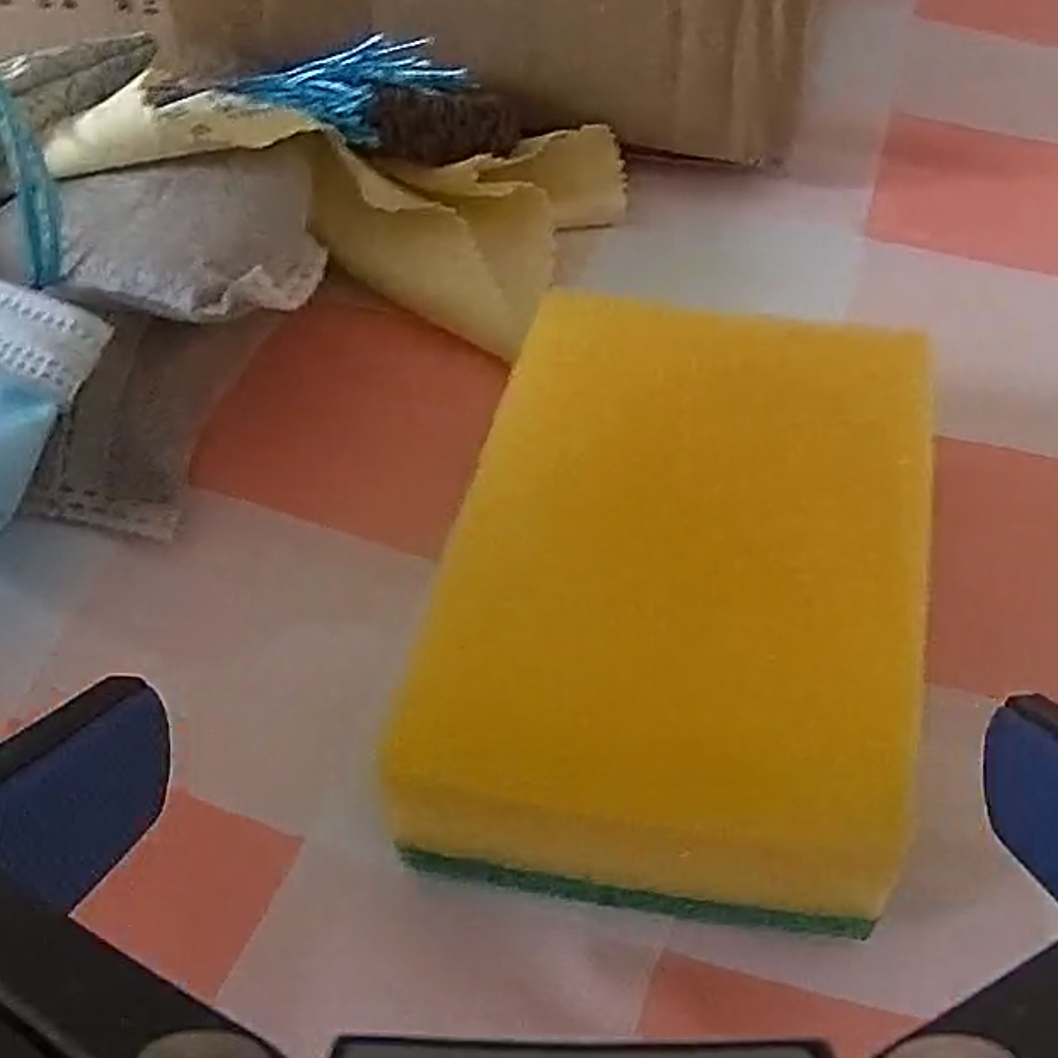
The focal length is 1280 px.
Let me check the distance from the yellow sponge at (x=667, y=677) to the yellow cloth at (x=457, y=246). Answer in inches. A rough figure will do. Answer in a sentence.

The segment joining the yellow sponge at (x=667, y=677) and the yellow cloth at (x=457, y=246) has a length of 5 inches.

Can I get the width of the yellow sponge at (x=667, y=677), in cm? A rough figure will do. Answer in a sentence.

The physical width of the yellow sponge at (x=667, y=677) comes out to 7 centimetres.

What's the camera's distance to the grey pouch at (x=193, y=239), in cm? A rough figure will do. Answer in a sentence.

The distance between the lens and the grey pouch at (x=193, y=239) is 21 centimetres.

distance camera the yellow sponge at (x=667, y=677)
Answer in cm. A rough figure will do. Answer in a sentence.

The camera sees the yellow sponge at (x=667, y=677) at a depth of 16 centimetres.

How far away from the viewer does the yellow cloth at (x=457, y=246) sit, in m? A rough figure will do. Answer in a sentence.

From the viewpoint of this photo, the yellow cloth at (x=457, y=246) is 0.25 metres away.

